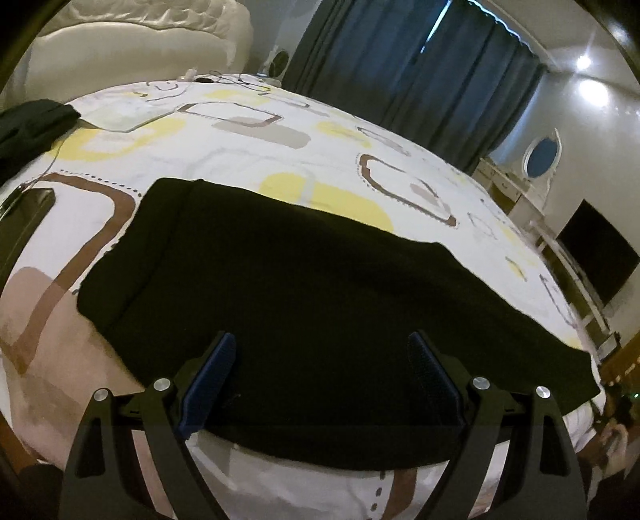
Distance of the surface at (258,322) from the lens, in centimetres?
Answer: 13.3
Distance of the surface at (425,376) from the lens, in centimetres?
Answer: 9.3
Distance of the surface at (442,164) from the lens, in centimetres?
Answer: 125.8
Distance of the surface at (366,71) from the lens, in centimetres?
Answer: 215.7
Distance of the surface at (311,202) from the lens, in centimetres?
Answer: 29.7
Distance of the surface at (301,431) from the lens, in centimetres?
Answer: 10.0
